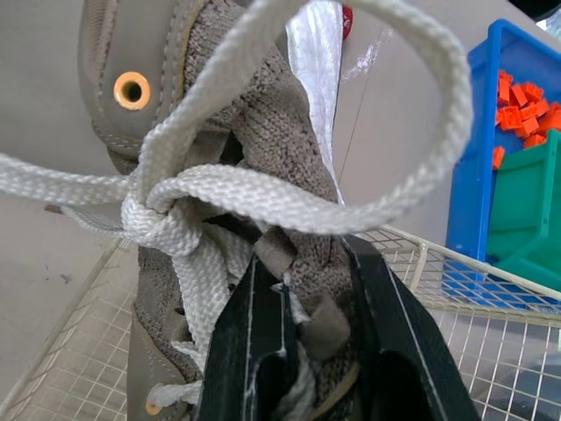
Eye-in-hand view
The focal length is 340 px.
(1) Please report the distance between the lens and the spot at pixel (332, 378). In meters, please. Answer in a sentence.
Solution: Seen from the camera, the spot at pixel (332, 378) lies at a depth of 0.067 m.
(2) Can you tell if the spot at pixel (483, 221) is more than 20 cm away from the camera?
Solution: yes
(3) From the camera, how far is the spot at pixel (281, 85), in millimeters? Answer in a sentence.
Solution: The camera is separated from the spot at pixel (281, 85) by 72 mm.
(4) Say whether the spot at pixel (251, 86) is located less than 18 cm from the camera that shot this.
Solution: yes
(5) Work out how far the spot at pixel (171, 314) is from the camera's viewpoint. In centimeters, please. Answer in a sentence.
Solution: The spot at pixel (171, 314) is at a depth of 10.0 cm.
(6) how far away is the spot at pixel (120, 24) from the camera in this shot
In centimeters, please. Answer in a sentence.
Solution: The spot at pixel (120, 24) sits 7.5 cm from the camera.
